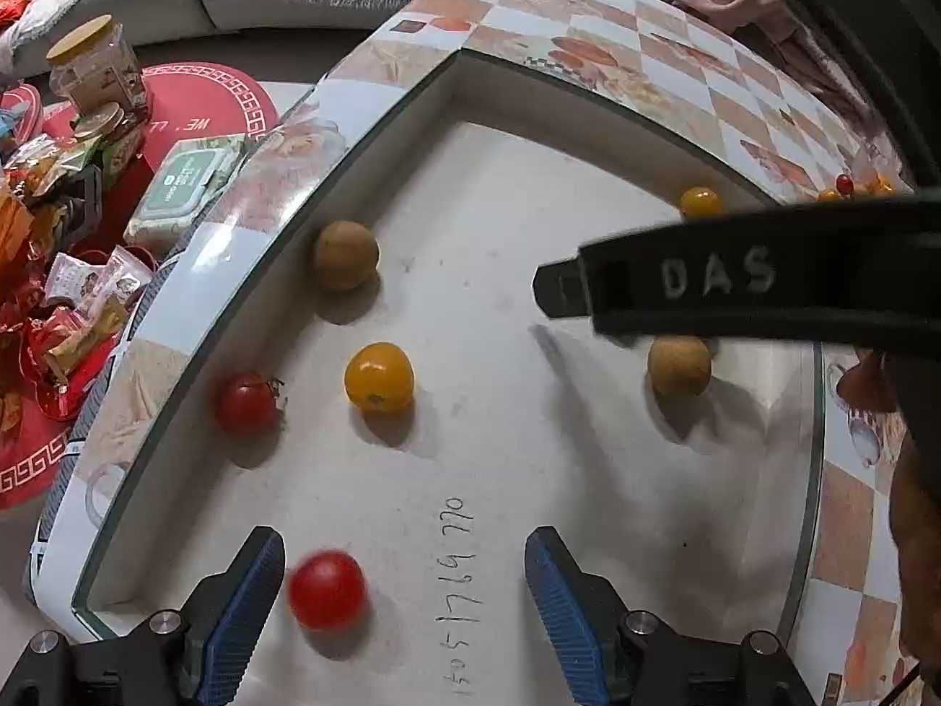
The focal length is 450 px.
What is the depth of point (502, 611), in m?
0.13
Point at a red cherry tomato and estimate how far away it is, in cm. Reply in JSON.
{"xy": [325, 587], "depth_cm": 11.4}
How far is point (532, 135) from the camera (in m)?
0.19
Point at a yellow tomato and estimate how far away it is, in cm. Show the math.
Pixel: (377, 378)
Opposite edges: (344, 377), (413, 377)
Span in pixels = 413 - 344 = 69 px
Physical span ≈ 2.1 cm
Depth = focal length × physical span / span in pixels = 450 × 2.1 / 69 = 13.7 cm
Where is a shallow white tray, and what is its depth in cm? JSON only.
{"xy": [537, 421], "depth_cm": 14.6}
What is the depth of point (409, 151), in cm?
18.3
